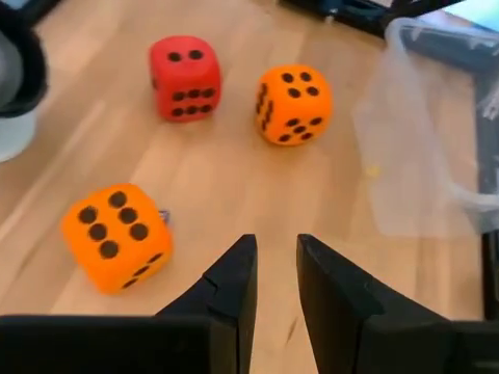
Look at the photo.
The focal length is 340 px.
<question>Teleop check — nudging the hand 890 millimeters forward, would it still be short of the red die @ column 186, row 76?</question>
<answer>no</answer>
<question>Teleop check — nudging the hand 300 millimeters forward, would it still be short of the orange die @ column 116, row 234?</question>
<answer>no</answer>
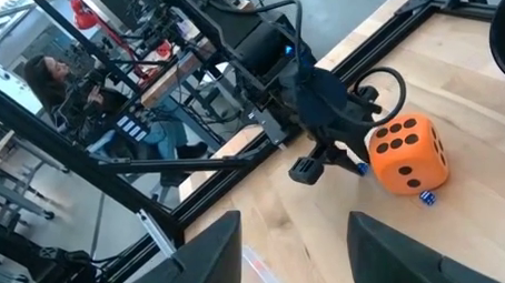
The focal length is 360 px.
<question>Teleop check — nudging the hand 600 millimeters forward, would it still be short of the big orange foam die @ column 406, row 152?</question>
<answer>no</answer>
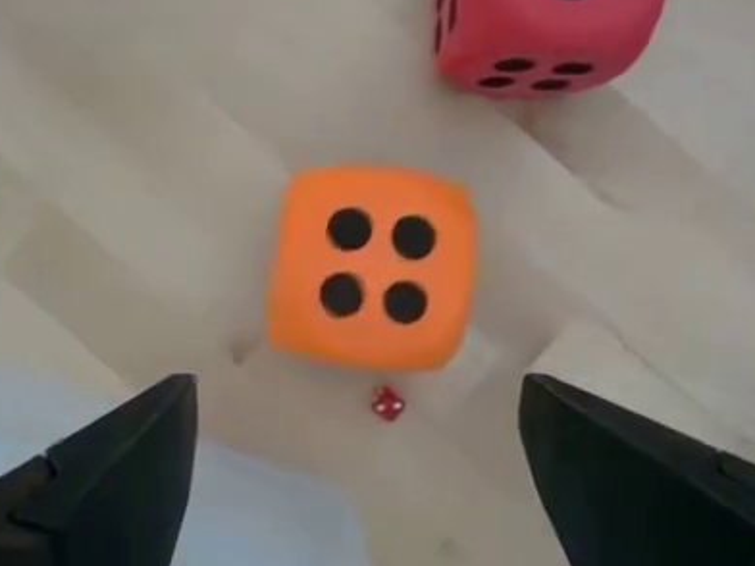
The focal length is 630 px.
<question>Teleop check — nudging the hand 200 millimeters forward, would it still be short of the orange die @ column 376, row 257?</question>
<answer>no</answer>
